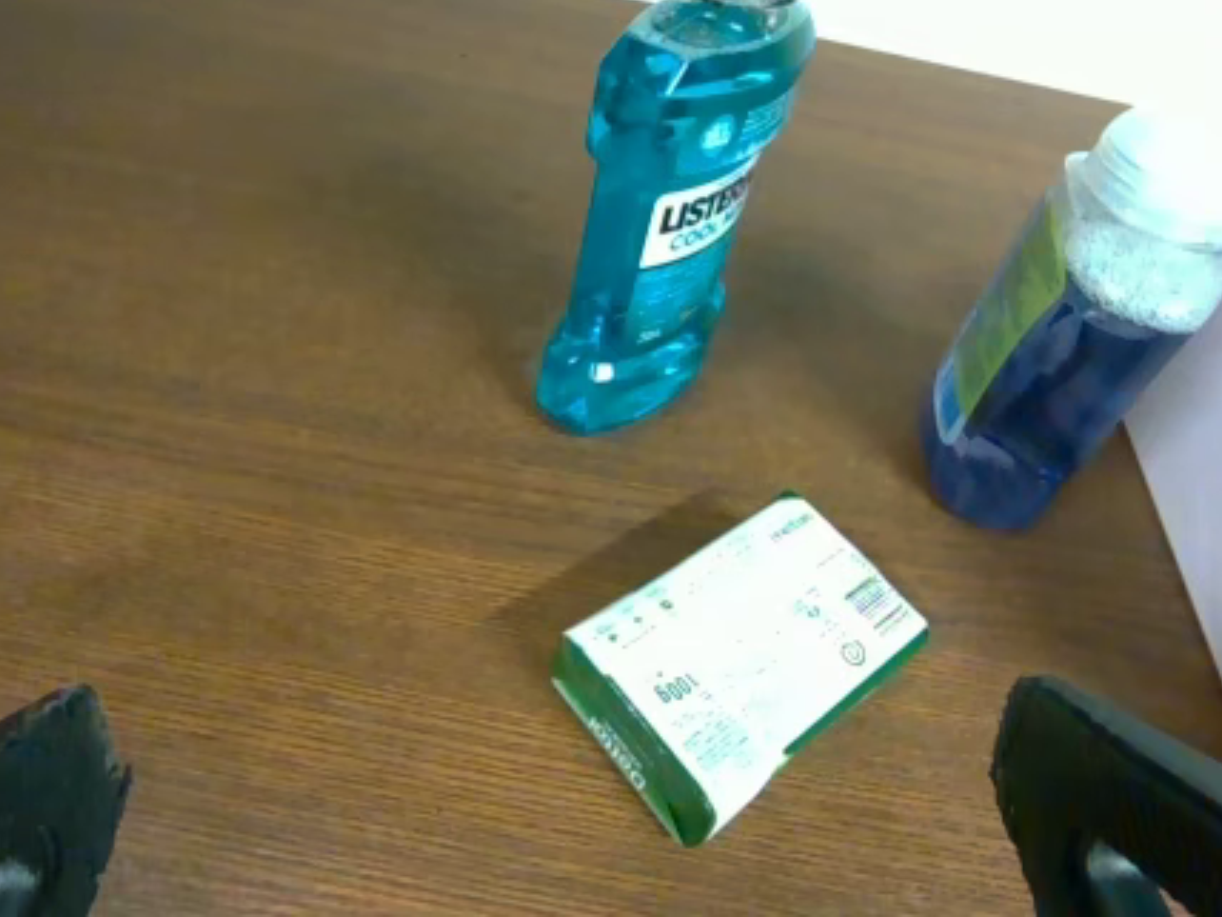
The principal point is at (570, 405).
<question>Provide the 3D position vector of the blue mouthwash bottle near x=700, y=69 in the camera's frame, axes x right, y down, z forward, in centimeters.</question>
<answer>[3.2, -8.2, 22.8]</answer>
